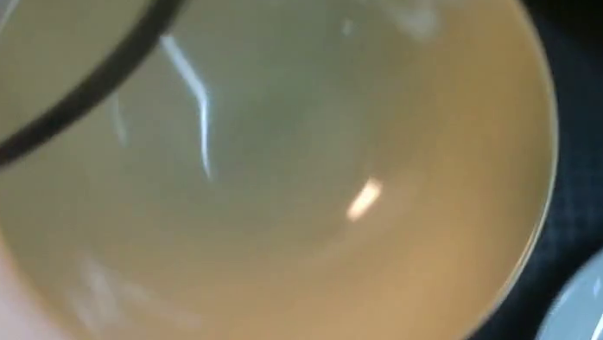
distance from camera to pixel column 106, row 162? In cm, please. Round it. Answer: 35 cm
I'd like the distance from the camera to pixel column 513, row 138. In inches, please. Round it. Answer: 12 in
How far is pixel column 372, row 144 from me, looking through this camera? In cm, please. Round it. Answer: 37 cm
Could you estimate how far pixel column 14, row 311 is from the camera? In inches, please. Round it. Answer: 15 in
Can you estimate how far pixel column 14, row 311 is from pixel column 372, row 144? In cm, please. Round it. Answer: 18 cm
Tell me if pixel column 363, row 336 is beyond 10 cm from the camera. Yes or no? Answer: Yes
